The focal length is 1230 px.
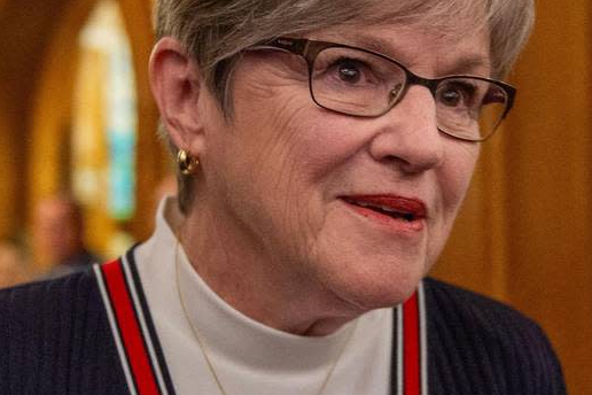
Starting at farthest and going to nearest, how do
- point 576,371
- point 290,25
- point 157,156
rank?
point 157,156 → point 576,371 → point 290,25

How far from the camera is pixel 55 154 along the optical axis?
24.0ft

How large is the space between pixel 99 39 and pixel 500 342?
599cm

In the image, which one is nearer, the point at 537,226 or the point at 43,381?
the point at 43,381

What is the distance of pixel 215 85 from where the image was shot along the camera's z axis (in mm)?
1308

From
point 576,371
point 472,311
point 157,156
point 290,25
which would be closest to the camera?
point 290,25

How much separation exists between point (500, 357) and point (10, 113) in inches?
235

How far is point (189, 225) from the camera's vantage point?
1.44 metres

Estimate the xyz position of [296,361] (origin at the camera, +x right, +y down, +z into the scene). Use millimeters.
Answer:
(1, 185, 1387)

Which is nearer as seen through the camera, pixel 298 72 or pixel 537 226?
pixel 298 72

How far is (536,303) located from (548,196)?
0.61 ft

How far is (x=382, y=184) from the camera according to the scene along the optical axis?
1.24 metres

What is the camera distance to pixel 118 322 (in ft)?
4.58

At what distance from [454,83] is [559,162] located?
2.69ft

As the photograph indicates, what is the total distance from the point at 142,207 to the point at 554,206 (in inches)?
137

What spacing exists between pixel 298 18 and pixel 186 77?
0.19 metres

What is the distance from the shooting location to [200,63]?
4.33 ft

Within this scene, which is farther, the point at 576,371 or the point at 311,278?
the point at 576,371

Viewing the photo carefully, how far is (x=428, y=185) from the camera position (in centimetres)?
126

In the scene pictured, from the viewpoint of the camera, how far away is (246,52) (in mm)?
1270

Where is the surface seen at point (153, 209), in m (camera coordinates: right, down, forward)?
(-0.58, 0.05, 5.01)

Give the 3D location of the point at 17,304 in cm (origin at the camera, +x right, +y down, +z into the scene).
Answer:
(-32, 12, 140)

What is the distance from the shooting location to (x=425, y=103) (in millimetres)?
1235
